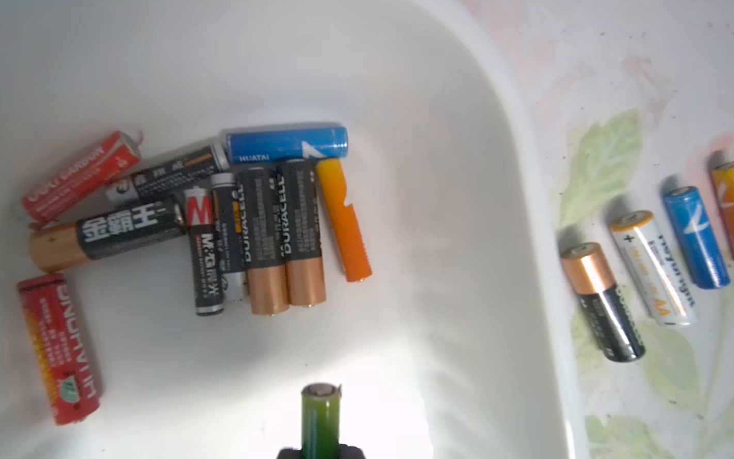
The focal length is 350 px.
Input: Between the spot at <136, 235> and the storage box seen at <526, 181>, what's the distance?
Output: 11.5 centimeters.
Input: In this photo, does the spot at <95, 443> lie less than 5.5 centimeters from the point the shot was taken from?
Output: No.
Input: From the camera, how far is the storage box seen at <526, 181>?
Output: 8.0 centimeters.
Input: how far away is the green battery seen at <320, 422> from the camera in this shot
Output: 7.6 centimeters.
Input: Along the viewing direction, how far away is the spot at <77, 455>?
Output: 10.6 centimeters.
Input: What depth does the camera see the spot at <593, 41> at?
Output: 16.1 centimeters.
